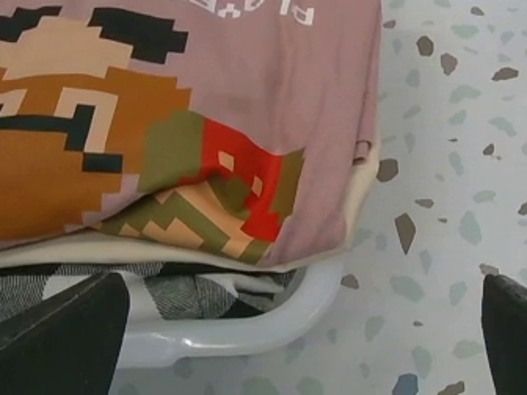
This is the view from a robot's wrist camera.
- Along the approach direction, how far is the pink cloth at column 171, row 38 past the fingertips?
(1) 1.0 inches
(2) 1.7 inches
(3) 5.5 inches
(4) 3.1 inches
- 3
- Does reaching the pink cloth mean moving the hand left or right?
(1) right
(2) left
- 2
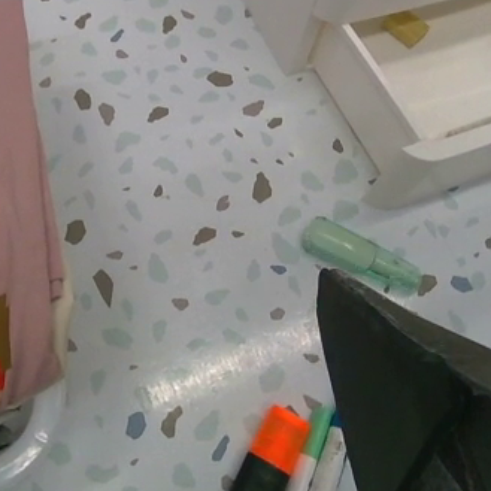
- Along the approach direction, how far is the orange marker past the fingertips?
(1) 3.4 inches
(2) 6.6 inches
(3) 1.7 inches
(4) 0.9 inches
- 4
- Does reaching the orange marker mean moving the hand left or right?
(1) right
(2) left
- 1
